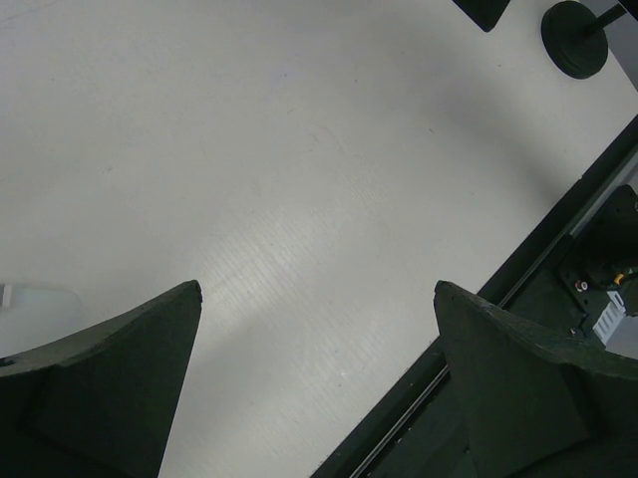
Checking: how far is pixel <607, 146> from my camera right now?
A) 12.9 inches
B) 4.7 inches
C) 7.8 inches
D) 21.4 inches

D) 21.4 inches

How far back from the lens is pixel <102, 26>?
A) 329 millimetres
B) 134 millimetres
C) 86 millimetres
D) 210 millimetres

A) 329 millimetres

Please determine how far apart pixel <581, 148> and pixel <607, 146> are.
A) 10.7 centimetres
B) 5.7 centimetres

B) 5.7 centimetres

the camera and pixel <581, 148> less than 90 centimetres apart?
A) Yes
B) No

A) Yes

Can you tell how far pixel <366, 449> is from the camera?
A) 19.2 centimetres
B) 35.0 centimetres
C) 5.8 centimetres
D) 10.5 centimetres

B) 35.0 centimetres

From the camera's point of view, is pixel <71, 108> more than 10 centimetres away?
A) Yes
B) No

A) Yes

